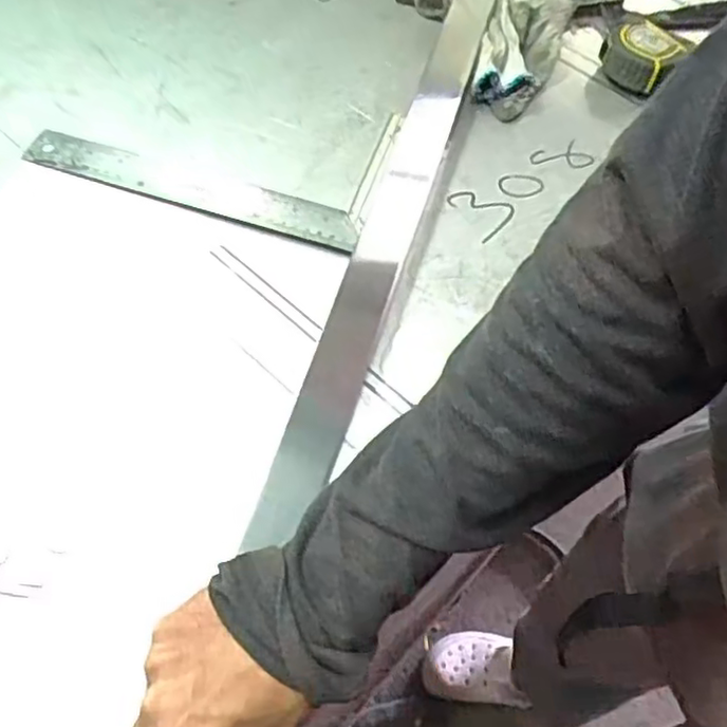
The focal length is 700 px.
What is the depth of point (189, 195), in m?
0.55
